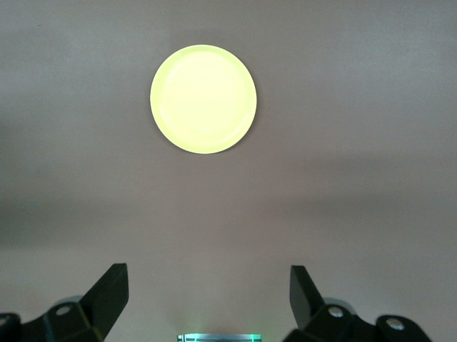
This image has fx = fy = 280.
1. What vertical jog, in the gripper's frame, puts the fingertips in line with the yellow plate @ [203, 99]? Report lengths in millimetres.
up by 151 mm
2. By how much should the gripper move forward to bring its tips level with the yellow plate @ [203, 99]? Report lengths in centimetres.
35.1 cm
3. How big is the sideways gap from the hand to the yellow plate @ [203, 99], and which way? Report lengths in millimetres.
left by 33 mm
